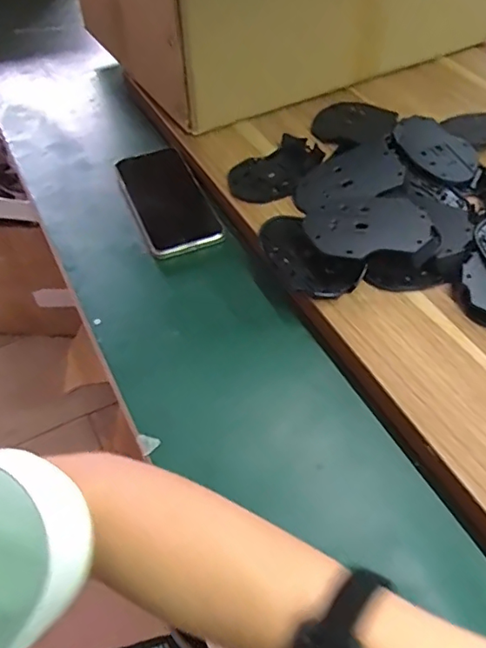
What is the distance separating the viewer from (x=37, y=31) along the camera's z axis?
0.878m

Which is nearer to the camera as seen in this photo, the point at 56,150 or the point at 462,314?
the point at 462,314

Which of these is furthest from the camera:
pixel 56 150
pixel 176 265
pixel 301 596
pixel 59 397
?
pixel 59 397

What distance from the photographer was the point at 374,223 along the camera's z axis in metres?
0.486

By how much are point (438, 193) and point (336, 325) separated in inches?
8.20

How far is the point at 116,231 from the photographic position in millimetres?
582

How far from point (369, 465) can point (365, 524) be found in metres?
0.042

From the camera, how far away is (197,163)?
62.2 centimetres

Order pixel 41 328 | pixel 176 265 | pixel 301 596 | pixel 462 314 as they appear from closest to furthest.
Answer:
pixel 301 596 → pixel 462 314 → pixel 176 265 → pixel 41 328

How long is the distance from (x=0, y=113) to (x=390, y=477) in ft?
2.242

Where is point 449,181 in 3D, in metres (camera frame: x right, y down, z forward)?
(0.222, -0.153, 0.586)

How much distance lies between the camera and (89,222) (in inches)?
23.54

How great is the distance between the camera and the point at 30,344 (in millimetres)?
1350

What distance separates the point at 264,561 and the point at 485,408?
8.57 inches

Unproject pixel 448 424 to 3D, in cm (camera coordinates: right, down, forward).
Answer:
(15.2, 7.5, 40.5)

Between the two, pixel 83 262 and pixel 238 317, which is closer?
pixel 238 317

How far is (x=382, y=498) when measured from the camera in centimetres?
39.1

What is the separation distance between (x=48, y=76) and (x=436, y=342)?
0.676m

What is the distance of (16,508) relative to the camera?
278mm

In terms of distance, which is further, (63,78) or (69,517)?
(63,78)

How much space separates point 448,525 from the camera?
375 millimetres

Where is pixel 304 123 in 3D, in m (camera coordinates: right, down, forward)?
(0.074, -0.242, 0.662)
